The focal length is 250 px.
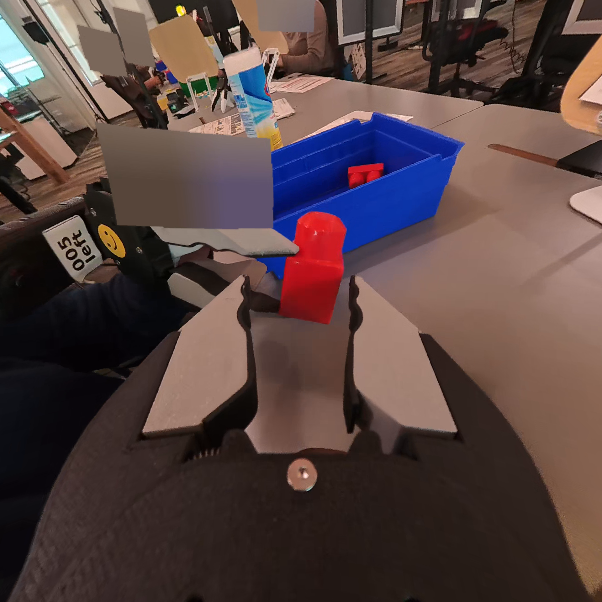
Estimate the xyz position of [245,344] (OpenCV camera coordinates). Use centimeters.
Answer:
(-1.9, 1.5, 8.7)

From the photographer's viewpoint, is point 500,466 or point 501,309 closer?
point 500,466

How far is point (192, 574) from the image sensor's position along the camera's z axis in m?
0.038

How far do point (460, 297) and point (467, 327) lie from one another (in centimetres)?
4.1

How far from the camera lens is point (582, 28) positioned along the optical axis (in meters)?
0.544

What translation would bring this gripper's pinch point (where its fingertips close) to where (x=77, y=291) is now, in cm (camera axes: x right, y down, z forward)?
(-30.7, 0.1, 19.6)

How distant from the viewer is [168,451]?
0.057 metres

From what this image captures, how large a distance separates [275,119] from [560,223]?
607 mm

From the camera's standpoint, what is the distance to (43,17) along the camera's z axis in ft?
15.414

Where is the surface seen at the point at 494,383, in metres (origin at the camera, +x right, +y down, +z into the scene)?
(0.177, 0.075, 0.230)

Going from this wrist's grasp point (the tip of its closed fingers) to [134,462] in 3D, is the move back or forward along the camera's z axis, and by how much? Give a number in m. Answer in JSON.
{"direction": "back", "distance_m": 0.098}

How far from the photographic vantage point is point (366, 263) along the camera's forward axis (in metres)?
0.362

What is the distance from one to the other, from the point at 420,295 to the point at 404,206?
5.19 inches

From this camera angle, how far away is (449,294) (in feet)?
0.984

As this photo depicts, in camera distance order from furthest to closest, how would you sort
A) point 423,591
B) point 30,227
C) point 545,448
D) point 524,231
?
point 524,231, point 545,448, point 30,227, point 423,591

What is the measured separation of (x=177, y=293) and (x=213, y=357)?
13.0 centimetres

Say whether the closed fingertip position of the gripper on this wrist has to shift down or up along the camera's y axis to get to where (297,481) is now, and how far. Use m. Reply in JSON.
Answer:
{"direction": "down", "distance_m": 0.051}

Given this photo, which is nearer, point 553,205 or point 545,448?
point 545,448

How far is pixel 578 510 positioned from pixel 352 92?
1.178 metres

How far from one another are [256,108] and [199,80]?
122.3cm

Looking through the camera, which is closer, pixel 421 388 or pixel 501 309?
pixel 421 388

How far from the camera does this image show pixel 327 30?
1586mm

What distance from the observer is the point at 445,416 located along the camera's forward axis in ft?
0.212

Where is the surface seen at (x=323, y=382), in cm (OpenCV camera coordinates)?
(2.3, 8.6, 26.7)

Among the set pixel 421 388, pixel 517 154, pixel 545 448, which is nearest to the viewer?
pixel 421 388

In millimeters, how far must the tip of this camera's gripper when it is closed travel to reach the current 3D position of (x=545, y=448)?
232

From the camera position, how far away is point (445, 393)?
0.070 m
